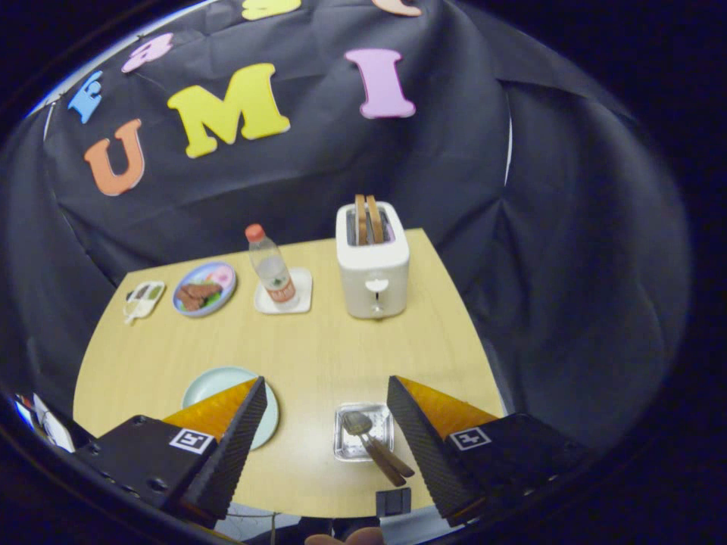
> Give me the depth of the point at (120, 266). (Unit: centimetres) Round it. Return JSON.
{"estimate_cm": 68}
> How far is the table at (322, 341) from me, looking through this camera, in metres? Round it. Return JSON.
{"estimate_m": 0.45}
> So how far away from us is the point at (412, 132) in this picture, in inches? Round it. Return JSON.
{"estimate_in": 24}
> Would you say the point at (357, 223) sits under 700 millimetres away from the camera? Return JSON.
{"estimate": true}
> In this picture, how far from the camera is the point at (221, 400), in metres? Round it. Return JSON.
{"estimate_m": 0.09}
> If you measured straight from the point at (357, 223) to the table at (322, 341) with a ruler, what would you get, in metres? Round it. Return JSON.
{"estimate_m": 0.27}
